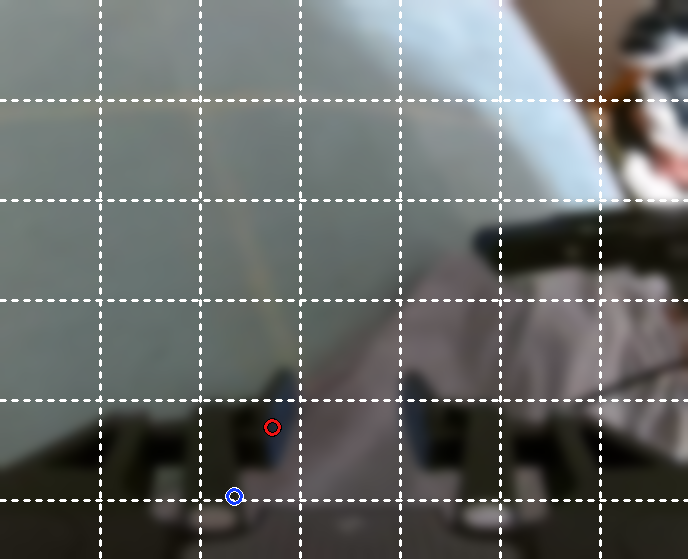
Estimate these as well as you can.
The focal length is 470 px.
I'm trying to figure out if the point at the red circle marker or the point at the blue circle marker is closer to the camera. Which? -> point at the blue circle marker
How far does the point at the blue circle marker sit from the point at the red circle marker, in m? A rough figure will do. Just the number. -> 0.04
